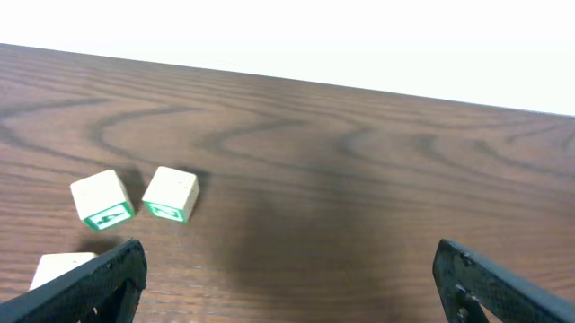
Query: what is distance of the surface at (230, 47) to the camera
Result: I'd say 315 mm.
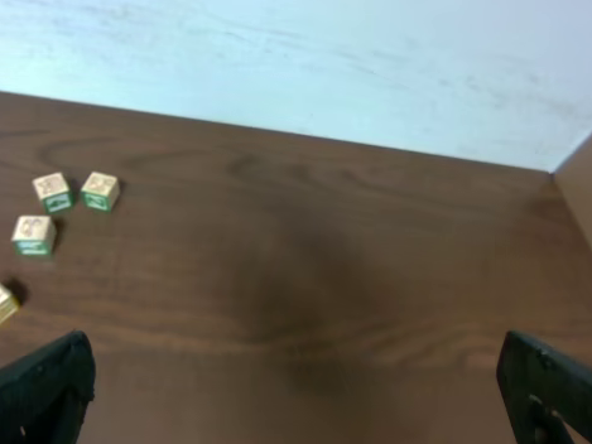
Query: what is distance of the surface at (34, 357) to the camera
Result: I'd say 79 mm.
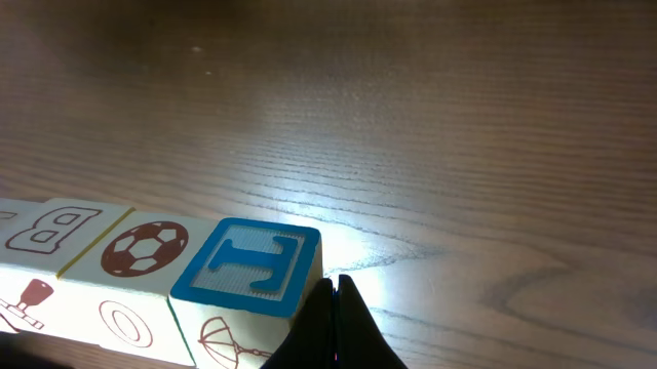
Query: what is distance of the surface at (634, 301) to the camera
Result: I'd say 224 mm.
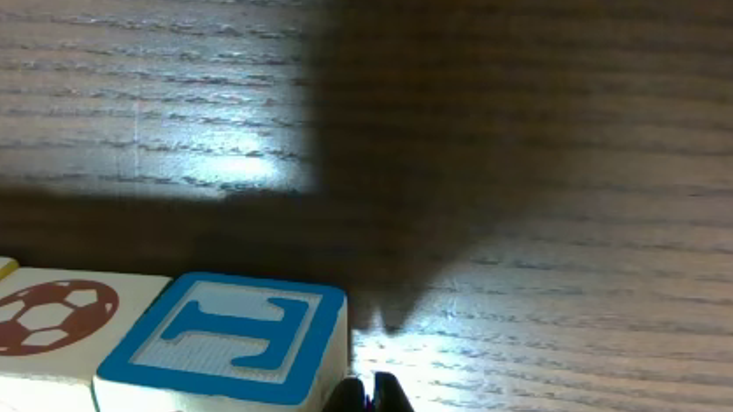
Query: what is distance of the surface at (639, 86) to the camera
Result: I'd say 83 mm.
